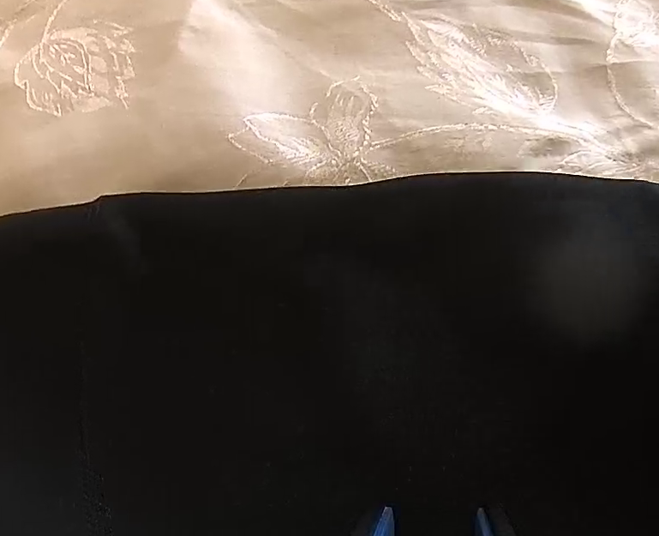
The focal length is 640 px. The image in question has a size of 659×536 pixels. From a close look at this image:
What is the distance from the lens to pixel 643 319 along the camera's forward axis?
0.162 meters

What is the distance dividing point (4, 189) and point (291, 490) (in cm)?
14.6

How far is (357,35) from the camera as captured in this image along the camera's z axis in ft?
0.766

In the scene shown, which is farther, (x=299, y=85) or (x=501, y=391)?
(x=299, y=85)

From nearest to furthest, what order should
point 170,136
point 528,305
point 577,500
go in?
1. point 577,500
2. point 528,305
3. point 170,136

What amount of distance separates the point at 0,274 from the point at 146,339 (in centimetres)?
5.8

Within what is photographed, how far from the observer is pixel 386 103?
215mm

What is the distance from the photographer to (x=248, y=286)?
17.4 cm

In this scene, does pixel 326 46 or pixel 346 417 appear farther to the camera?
pixel 326 46

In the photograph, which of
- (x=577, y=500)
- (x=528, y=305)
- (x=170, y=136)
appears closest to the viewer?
(x=577, y=500)

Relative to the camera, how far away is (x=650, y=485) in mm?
143

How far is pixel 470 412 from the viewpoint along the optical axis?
0.155m

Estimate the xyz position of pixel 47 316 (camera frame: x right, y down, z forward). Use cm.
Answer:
(-8.4, 1.1, 17.5)

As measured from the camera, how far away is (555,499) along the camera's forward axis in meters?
0.143

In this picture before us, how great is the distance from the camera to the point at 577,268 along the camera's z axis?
0.169m

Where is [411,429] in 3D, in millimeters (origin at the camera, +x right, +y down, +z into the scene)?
(20, 40, 153)

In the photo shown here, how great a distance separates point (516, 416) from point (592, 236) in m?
0.059

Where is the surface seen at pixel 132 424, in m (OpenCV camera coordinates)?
(-0.053, 0.039, 0.159)

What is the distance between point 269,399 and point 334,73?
0.404 ft

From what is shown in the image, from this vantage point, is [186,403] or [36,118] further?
[36,118]

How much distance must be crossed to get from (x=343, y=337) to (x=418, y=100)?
97mm

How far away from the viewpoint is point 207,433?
155mm
